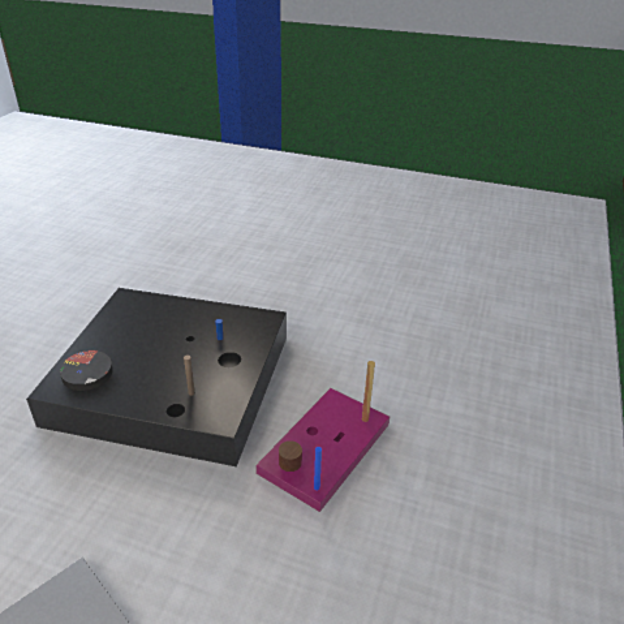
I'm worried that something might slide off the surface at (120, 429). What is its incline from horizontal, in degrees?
90°.
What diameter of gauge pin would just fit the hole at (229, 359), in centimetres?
2 cm.
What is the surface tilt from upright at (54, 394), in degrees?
90°.
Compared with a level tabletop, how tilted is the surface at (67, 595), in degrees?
0°.
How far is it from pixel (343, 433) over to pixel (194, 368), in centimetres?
13 cm.
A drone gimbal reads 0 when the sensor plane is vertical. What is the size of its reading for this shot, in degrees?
37°.
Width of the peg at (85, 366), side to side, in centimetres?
4 cm.
